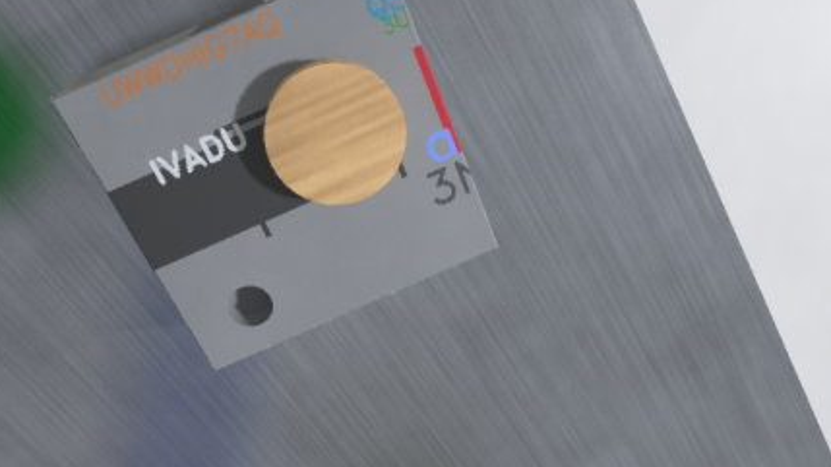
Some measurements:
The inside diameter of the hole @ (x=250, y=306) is 0.4 in.
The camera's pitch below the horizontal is 69°.
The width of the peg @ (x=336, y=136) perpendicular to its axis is 1.3 in.
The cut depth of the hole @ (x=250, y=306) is 0.3 in.
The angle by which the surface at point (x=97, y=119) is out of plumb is 90°.
